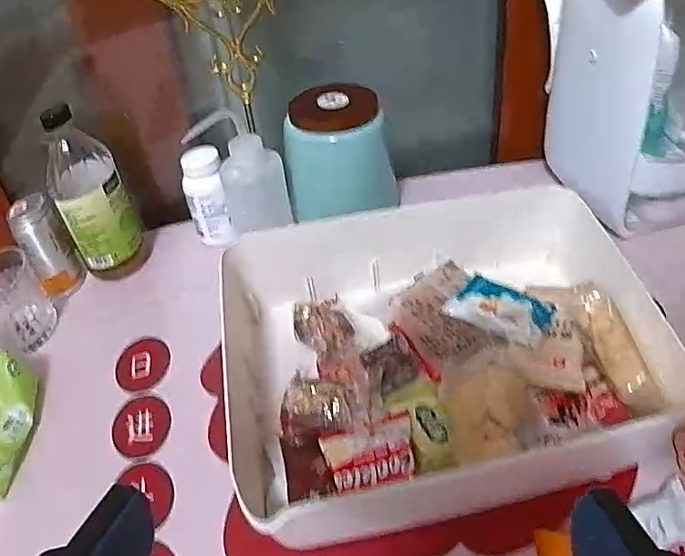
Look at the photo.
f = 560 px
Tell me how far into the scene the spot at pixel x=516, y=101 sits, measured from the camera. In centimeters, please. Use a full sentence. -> The distance from the camera to the spot at pixel x=516, y=101 is 62.9 cm.
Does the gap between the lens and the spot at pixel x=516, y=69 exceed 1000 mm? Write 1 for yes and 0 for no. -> 0
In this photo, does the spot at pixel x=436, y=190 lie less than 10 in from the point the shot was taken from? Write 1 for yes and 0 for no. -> 0
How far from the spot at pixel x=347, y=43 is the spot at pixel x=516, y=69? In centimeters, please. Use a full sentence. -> The spot at pixel x=516, y=69 and the spot at pixel x=347, y=43 sit about 19.7 cm from each other.
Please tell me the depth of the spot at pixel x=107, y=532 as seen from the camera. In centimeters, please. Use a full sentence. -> The spot at pixel x=107, y=532 lies at roughly 8.6 cm from the camera.
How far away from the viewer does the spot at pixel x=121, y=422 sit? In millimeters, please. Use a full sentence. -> From the lens, the spot at pixel x=121, y=422 is about 442 mm away.
